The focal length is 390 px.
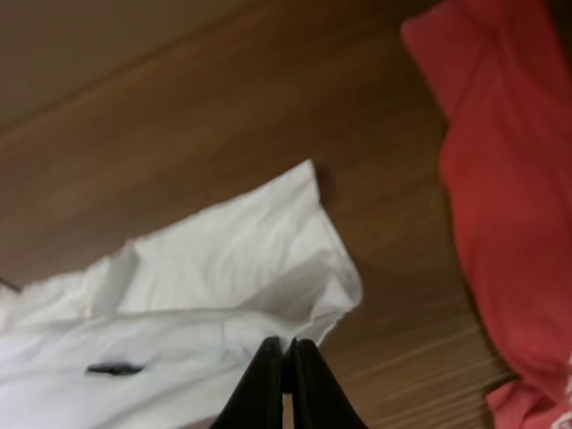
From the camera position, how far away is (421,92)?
0.47 metres

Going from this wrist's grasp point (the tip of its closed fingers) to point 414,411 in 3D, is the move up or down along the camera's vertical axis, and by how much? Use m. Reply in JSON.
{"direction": "down", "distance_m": 0.168}

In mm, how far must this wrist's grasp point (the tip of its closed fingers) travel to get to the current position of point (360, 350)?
351

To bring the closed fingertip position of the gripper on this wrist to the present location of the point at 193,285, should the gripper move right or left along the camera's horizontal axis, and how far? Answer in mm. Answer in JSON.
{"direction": "left", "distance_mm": 114}

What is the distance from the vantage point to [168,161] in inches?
20.54

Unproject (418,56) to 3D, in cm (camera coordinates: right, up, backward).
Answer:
(16.8, 19.9, -48.1)

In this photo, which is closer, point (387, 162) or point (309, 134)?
point (387, 162)

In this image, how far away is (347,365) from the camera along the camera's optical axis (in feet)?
1.37

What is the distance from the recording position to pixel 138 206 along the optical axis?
1.688 ft

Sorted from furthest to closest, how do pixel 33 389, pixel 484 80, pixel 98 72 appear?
pixel 98 72 > pixel 33 389 > pixel 484 80

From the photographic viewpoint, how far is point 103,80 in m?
0.57

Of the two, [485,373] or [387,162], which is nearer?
[485,373]

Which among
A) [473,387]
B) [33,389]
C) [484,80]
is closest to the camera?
[473,387]

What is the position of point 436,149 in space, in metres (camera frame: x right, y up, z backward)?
(0.179, 0.077, -0.452)

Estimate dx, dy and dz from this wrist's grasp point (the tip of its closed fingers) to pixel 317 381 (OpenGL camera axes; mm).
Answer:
(4, 5, 26)

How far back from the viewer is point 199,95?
1.762 ft

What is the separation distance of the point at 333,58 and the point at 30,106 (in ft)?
1.46

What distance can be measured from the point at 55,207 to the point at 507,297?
1.887ft

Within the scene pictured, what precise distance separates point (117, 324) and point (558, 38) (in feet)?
2.07

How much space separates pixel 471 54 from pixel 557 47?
9.9cm

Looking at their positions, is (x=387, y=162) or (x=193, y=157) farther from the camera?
(x=193, y=157)

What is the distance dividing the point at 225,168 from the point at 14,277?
0.33 metres

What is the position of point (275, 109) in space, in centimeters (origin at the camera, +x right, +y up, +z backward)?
(-1.3, 13.9, -50.8)

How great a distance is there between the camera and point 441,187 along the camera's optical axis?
44.1cm

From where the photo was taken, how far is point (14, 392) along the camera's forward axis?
1.594ft

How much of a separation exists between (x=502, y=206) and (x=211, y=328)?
348mm

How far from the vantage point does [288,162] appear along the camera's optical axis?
1.595 feet
